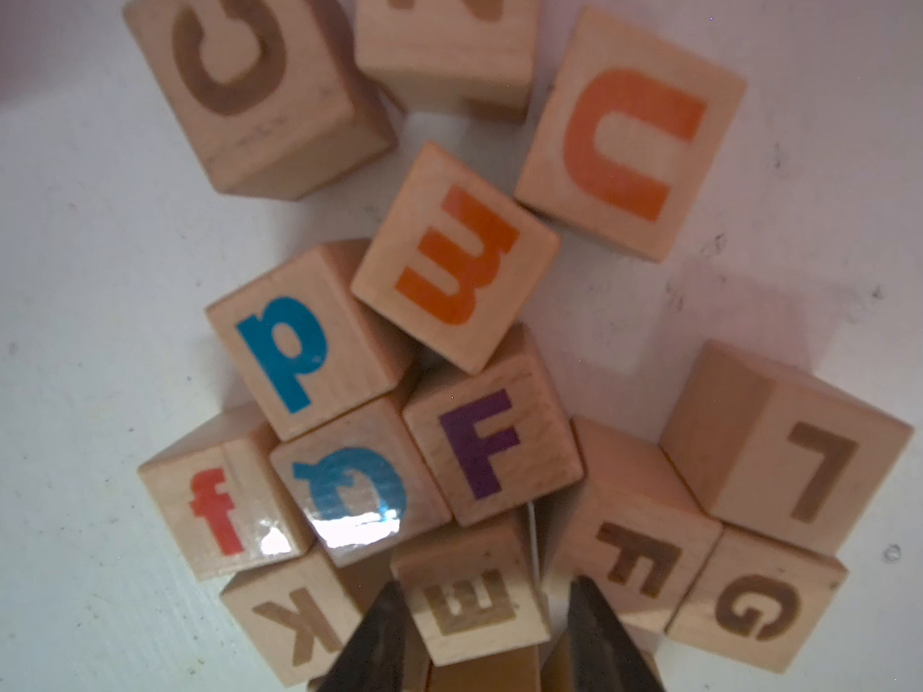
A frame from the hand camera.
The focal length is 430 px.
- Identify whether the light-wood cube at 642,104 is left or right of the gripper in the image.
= right
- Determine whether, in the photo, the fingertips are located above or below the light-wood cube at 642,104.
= below
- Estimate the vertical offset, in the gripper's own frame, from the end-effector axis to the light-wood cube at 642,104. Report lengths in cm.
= 9.1 up
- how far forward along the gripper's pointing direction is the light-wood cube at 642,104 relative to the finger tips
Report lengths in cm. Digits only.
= 1.8
